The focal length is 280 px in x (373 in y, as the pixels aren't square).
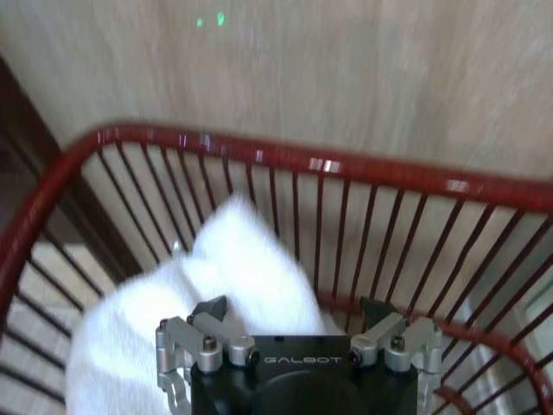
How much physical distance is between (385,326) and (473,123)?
16.7cm

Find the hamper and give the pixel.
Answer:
[285,158]

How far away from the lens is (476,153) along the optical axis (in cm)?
23.5

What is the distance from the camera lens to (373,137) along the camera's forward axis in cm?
25.2

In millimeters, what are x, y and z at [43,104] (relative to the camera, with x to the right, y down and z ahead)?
(-248, -87, 289)

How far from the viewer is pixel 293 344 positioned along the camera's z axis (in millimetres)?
137

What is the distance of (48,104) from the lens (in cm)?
28.9

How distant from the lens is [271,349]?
0.438ft

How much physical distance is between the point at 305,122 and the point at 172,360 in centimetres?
18.3

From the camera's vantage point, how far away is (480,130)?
0.229 metres

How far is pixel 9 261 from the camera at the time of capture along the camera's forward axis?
0.563ft

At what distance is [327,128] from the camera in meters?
0.257

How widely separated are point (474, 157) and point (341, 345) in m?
0.187

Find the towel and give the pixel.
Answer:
[216,285]

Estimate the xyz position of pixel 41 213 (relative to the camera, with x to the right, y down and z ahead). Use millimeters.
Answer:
(-164, 0, 190)
